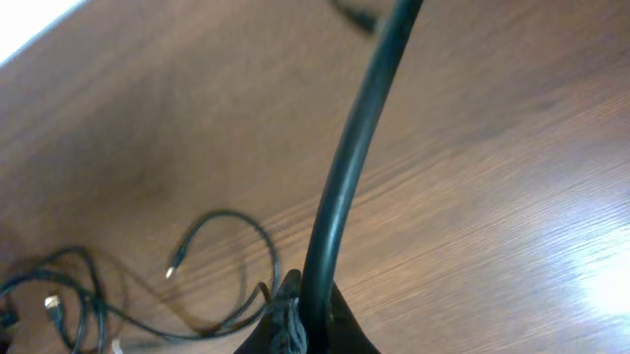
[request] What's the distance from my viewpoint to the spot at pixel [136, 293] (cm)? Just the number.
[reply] 39.9
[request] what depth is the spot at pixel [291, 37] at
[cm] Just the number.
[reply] 36.9
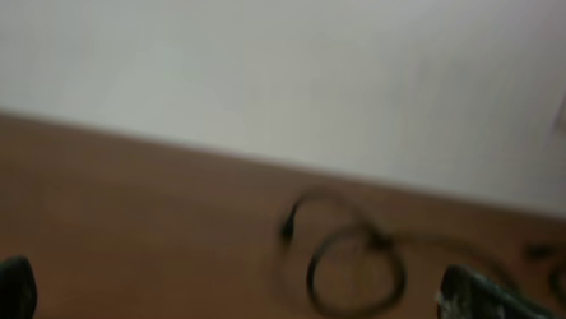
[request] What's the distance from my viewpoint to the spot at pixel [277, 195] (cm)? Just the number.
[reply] 55.9
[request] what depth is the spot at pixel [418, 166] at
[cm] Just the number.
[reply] 64.4
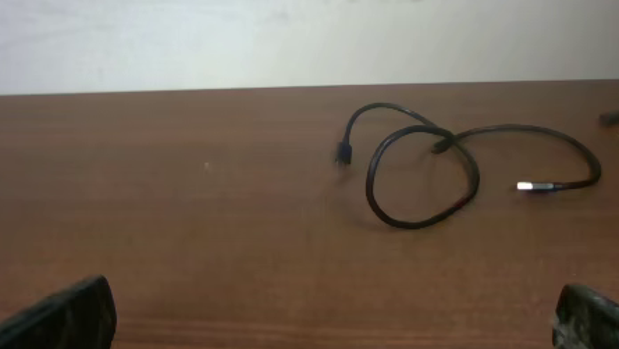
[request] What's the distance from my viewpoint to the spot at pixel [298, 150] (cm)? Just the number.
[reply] 48.0
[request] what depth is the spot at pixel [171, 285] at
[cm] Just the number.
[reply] 33.6
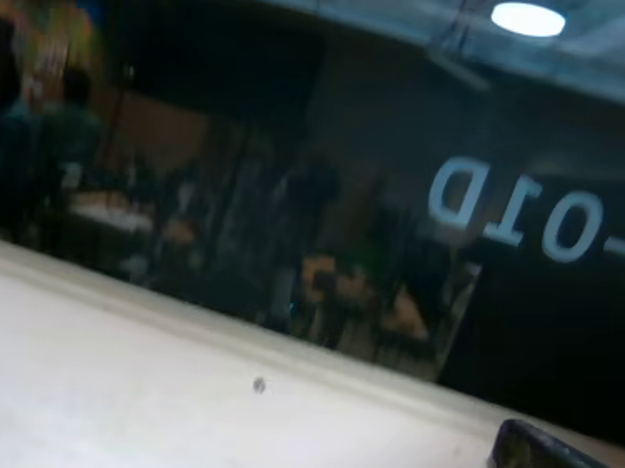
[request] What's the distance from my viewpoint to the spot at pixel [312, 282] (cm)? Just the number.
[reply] 78.3
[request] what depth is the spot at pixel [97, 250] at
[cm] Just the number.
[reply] 78.4
